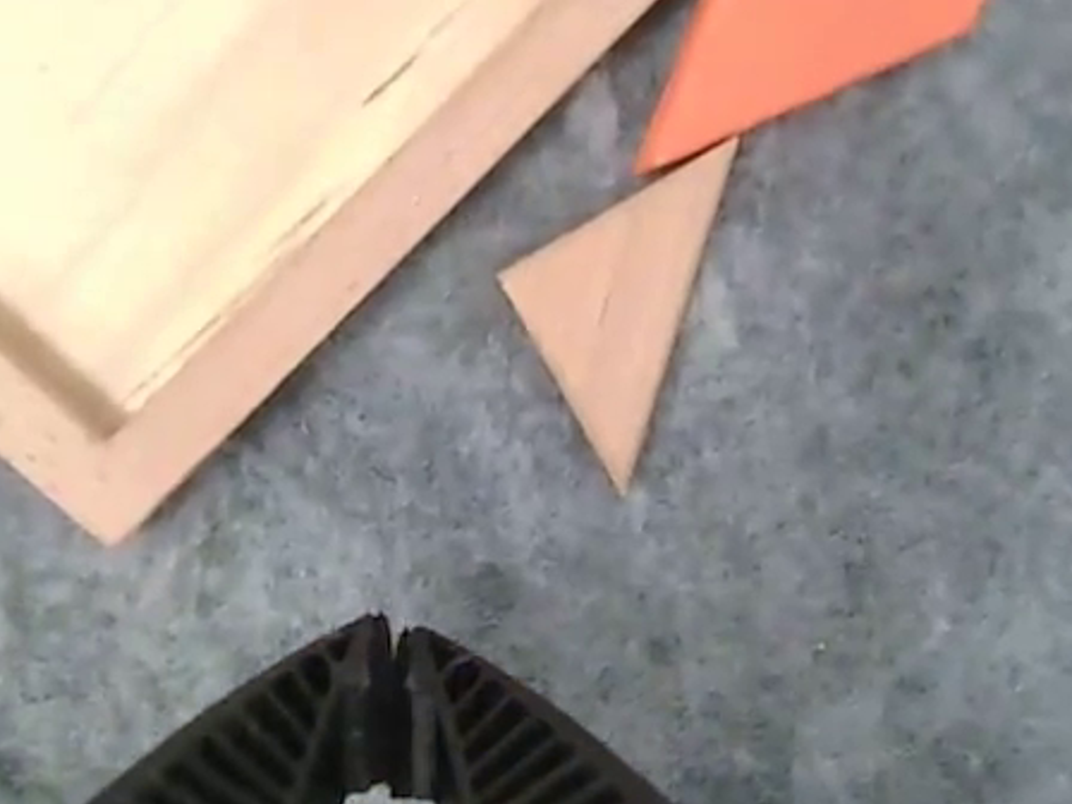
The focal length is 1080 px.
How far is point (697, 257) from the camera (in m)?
0.145
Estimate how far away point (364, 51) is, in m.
0.136
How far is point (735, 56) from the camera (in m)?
0.140
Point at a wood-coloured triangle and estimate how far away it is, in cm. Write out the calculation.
Position in the image: (630, 305)
Edges: (514, 263), (683, 317)
Size in the image = sqrt((683 - 514)**2 + (317 - 263)**2) = 177 px
Physical size ~ 2.4 cm
Distance = focal length * physical size / size in the image = 1080 * 2.4 / 177 = 14.6 cm
